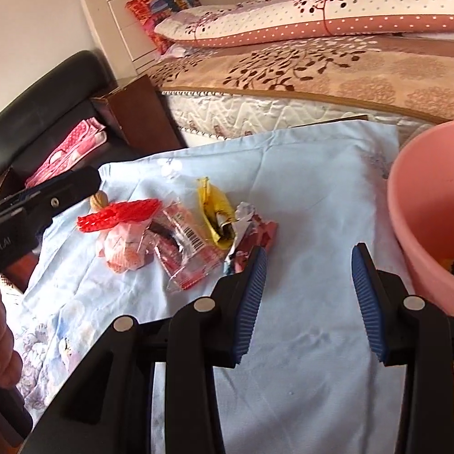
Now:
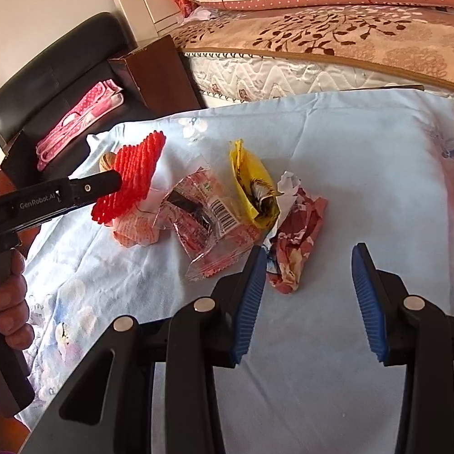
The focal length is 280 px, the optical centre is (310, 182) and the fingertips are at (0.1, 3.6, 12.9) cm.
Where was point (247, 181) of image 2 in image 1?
[212, 211]
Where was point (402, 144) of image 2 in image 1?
[343, 171]
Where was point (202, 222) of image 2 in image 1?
[177, 246]
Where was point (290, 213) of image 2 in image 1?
[246, 235]
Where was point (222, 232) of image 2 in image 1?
[193, 252]
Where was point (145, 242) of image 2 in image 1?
[134, 267]
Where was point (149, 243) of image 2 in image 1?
[137, 267]
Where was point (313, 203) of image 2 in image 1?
[264, 227]
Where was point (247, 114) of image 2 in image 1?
[214, 153]
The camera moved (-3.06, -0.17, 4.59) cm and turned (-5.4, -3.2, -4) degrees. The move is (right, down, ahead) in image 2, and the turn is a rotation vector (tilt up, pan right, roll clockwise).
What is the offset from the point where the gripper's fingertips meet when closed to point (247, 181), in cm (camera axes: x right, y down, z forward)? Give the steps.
Match in image 1: (212, 211)
Lens distortion: too large to triangulate
Estimated depth: about 21.2 cm
Right of the camera = (x - centre x) * depth / focal length = (247 - 310) * 21.2 / 280 = -4.8 cm
Down from the camera = (y - centre y) * depth / focal length = (181 - 182) * 21.2 / 280 = -0.1 cm
Offset = (right, down, depth) - fingertips = (-4.8, -0.1, 21.2) - (0.1, 3.6, 12.9) = (-4.9, -3.7, 8.3) cm
Is that point where the fingertips would close? no
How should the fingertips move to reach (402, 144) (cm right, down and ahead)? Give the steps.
Match in image 1: (343, 171)
Lens distortion: too large to triangulate
Estimated depth: about 23.9 cm
Right of the camera: about 8.1 cm
Down from the camera: about -3.4 cm
Offset = (right, down, depth) - fingertips = (8.1, -3.4, 23.9) - (0.1, 3.6, 12.9) = (8.0, -7.0, 11.0) cm
Is that point where the fingertips would close? no
